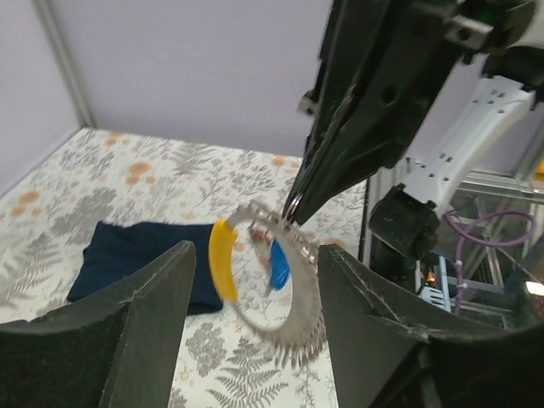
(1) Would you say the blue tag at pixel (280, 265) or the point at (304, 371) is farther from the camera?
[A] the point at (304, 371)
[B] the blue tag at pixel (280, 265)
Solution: [A]
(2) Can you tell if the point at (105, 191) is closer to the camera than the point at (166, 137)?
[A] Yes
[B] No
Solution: [A]
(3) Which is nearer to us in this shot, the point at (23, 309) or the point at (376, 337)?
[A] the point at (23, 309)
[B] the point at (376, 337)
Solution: [B]
